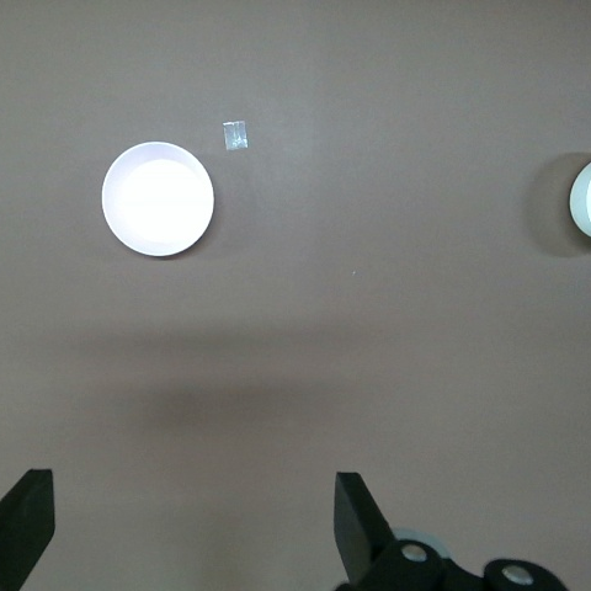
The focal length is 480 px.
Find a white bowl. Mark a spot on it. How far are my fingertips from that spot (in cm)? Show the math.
Where the fingertips would meet: pixel (196, 481), depth ≈ 16.4 cm
White bowl: pixel (158, 200), depth ≈ 54.3 cm
Forward = object depth - fingertip depth = 54.3 - 16.4 = 37.9 cm
Right of the fingertips ≈ -6.8 cm
Down from the fingertips ≈ -17.7 cm
Straight-line distance = sqrt(forward^2 + right^2 + down^2) = sqrt(37.9^2 + (-6.8)^2 + (-17.7)^2) = 42.4 cm
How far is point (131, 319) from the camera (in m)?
0.570
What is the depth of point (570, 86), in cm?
52.4
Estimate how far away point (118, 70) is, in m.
0.526
